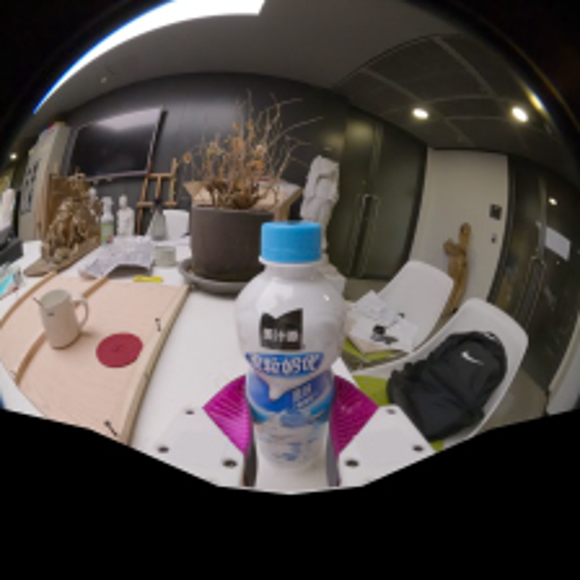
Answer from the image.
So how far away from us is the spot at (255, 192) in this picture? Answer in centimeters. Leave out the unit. 54.5
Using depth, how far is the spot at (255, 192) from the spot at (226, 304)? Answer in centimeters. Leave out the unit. 29.2
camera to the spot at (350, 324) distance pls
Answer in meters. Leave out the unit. 1.063
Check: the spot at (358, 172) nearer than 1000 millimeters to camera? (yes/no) no
